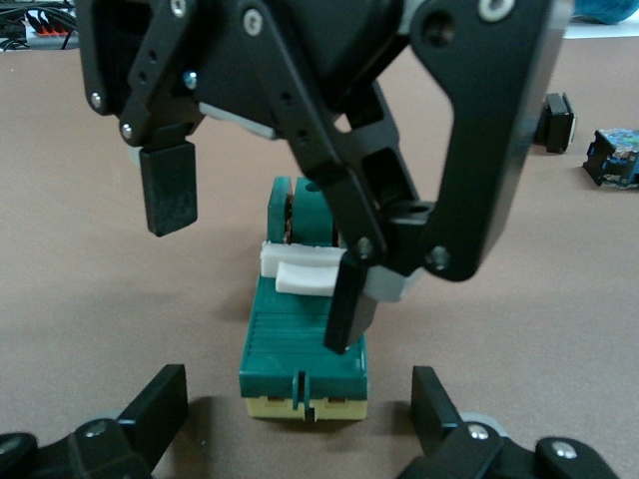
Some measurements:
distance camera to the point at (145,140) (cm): 14
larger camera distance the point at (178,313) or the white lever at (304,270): point at (178,313)
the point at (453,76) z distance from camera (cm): 8
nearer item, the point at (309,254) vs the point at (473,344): point at (309,254)
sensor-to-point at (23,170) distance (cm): 31
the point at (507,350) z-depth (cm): 17
